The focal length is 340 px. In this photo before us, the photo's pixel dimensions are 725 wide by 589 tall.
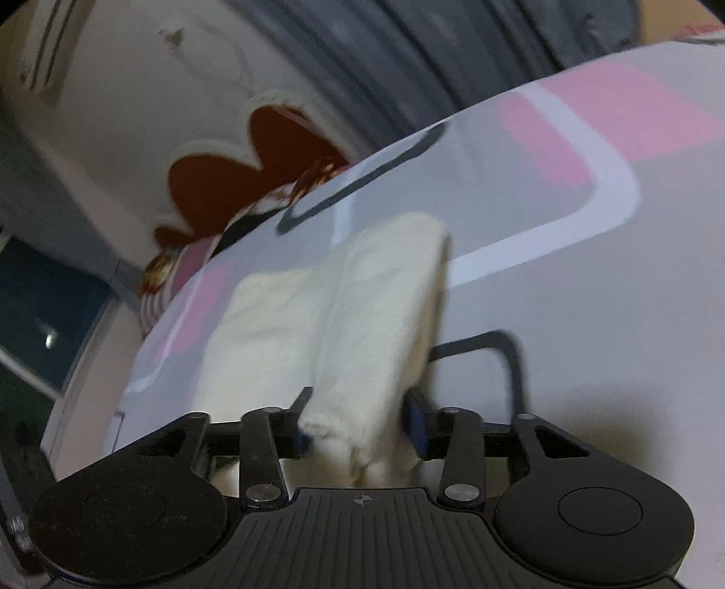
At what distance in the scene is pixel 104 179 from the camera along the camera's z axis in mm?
1463

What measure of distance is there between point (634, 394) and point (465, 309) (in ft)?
0.32

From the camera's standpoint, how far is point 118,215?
1.64 m

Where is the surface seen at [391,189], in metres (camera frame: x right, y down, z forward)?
(0.027, -0.116, 0.295)

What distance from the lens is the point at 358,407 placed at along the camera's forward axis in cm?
12.2

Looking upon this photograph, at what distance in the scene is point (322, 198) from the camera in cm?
38.4

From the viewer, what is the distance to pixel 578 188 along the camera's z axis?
15.3cm

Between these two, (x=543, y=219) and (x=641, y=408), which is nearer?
(x=641, y=408)

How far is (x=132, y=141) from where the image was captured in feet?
4.14

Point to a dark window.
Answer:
[41,308]

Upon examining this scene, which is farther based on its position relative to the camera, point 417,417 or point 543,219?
point 543,219

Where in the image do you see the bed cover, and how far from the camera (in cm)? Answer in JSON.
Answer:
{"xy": [567, 317], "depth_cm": 12.8}

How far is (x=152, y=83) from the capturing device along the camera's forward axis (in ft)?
3.33

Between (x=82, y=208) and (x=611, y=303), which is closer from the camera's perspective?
(x=611, y=303)

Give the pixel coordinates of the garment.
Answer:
(363,308)

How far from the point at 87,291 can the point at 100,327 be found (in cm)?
23.6

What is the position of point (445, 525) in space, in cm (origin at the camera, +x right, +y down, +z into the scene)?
(1.4, 3.6, 4.9)

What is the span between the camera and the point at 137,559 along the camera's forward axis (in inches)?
1.29

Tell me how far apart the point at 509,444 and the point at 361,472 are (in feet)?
0.19

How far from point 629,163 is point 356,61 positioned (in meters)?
1.04
